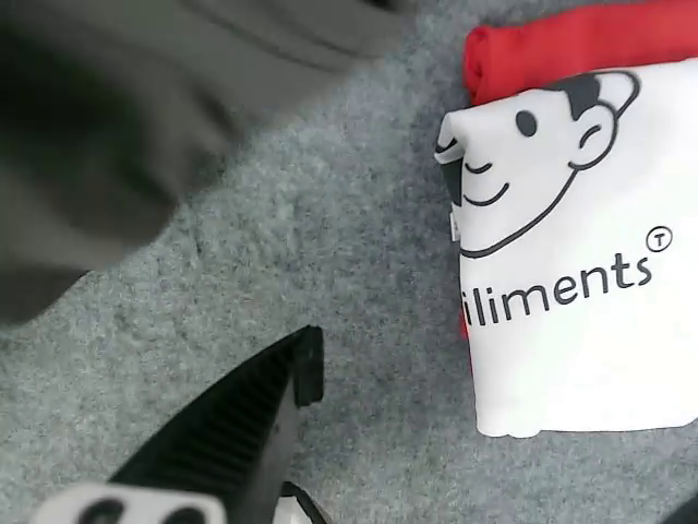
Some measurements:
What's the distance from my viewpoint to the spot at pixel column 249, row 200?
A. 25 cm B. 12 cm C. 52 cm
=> A
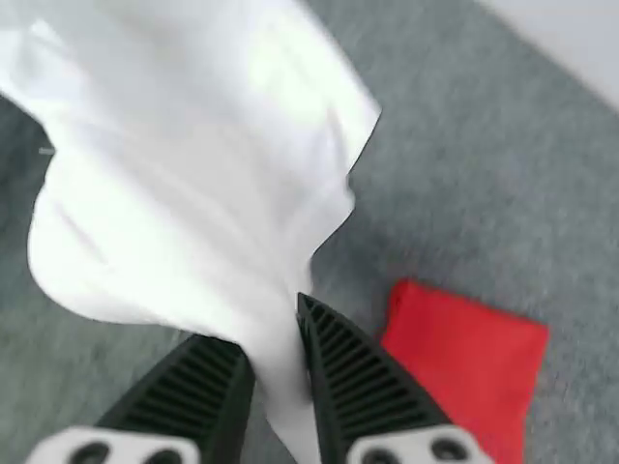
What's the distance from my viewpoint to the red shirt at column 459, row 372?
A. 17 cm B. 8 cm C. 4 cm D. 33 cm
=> D
